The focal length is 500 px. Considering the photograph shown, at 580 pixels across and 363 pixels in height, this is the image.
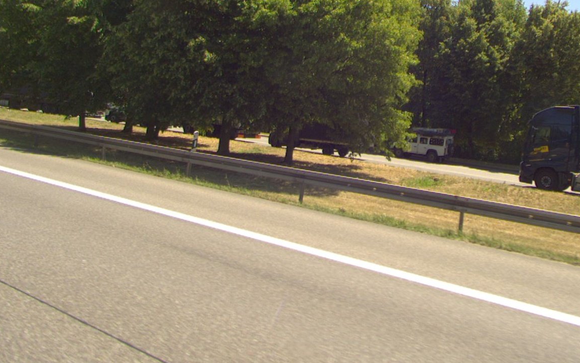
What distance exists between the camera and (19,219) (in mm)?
7032

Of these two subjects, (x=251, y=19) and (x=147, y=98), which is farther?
(x=147, y=98)

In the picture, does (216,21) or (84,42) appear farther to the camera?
(84,42)

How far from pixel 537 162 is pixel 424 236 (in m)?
15.4

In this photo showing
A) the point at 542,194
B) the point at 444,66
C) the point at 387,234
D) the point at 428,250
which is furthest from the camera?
the point at 444,66

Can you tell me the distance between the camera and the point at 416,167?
29276mm

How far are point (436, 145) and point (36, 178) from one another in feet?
94.2

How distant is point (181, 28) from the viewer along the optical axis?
1929 centimetres

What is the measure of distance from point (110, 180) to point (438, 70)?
32.8 metres

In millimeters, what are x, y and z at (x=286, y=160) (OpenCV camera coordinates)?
(-130, -961, 23258)

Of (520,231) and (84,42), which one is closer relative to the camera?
(520,231)

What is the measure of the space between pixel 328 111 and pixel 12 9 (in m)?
17.6

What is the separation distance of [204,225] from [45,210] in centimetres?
231

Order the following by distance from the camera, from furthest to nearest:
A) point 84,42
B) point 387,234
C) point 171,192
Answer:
point 84,42
point 171,192
point 387,234

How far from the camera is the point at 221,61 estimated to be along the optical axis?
68.6ft

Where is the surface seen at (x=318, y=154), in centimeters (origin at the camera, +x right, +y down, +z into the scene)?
(179, -162, 3048)

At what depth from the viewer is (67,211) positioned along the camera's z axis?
8.02 m

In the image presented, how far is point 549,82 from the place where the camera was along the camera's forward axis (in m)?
33.7

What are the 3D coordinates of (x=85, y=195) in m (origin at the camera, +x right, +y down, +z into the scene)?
(-3.76, 0.22, 9.77)

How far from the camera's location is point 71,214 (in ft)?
25.6

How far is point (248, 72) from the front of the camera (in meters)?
18.2

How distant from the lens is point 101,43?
22702 millimetres

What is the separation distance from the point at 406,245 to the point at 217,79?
43.3 ft
